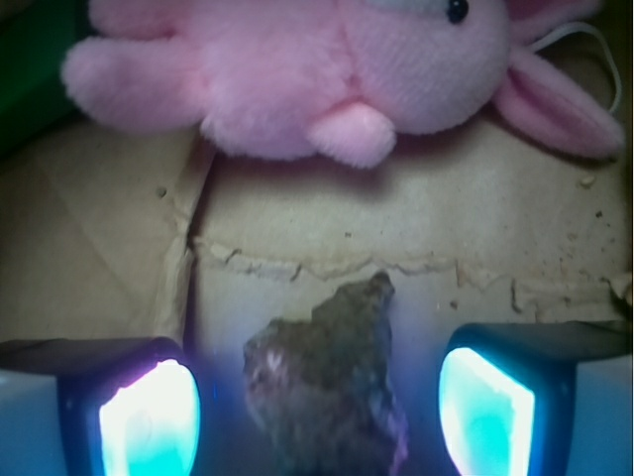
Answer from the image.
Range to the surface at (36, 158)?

0.093 metres.

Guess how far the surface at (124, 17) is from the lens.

0.054 metres.

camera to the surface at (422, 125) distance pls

0.064 metres.

